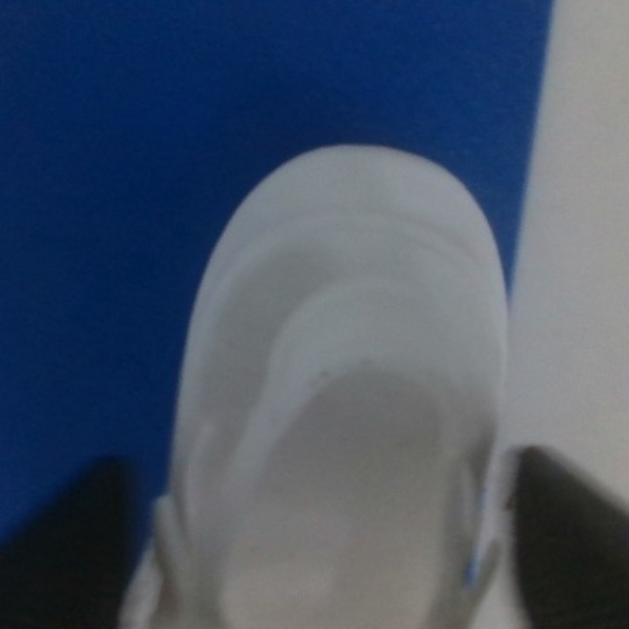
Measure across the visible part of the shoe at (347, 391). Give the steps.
Actual span ≈ 4.9 cm
Edge pixels: (181, 384), (500, 398)
Apparent span = √((500 − 181)² + (398 − 384)²) = 319 px
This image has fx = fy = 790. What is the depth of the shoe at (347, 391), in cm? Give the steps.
Distance = focal length × actual span / apparent span = 790 × 4.9 / 319 = 12.1 cm
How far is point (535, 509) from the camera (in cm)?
10.6
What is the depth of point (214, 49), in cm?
10.5
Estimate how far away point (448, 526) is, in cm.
12.1
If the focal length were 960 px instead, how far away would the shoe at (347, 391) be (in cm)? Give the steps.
Distance = focal length × actual span / apparent span = 960 × 4.9 / 319 = 14.7 cm
